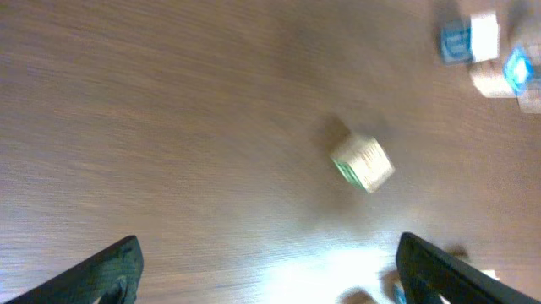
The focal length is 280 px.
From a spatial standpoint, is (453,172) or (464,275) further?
(453,172)

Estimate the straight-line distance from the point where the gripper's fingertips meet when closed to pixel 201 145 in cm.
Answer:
12.6

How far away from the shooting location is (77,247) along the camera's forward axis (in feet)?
0.616

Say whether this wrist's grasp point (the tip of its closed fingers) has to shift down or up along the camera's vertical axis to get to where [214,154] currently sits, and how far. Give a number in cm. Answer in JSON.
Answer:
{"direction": "up", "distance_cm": 3.3}

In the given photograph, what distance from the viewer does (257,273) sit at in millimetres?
240

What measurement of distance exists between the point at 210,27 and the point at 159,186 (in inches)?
4.69

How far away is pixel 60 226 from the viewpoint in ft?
0.597

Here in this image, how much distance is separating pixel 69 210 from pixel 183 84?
114mm

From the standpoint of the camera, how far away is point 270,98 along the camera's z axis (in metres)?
0.215

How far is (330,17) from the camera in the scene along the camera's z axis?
22.0 cm

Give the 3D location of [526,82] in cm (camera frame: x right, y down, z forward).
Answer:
(25.0, -6.9, 26.7)

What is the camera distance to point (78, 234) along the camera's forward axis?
0.186m

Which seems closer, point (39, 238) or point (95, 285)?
point (95, 285)

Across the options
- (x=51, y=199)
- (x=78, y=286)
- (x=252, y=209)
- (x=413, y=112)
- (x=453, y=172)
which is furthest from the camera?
(x=453, y=172)

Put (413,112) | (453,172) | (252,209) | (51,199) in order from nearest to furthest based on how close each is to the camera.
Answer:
1. (51,199)
2. (252,209)
3. (413,112)
4. (453,172)

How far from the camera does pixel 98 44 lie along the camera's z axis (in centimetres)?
17.1

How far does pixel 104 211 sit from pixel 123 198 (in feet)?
0.051

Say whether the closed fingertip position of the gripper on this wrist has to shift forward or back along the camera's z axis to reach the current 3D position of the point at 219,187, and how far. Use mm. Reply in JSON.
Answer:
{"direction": "forward", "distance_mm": 119}

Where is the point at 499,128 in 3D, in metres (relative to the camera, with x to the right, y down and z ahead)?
(0.264, -0.028, 0.315)

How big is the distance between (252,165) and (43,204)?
142mm

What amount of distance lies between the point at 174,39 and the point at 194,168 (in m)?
0.091

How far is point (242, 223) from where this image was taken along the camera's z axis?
0.742 feet

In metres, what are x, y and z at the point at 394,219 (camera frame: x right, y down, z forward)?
(0.128, 0.069, 0.284)

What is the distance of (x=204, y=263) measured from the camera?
222 mm

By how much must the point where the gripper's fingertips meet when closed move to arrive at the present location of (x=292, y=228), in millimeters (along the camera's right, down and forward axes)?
(19, 33, 148)

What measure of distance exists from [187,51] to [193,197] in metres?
0.106

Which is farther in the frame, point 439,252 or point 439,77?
point 439,77
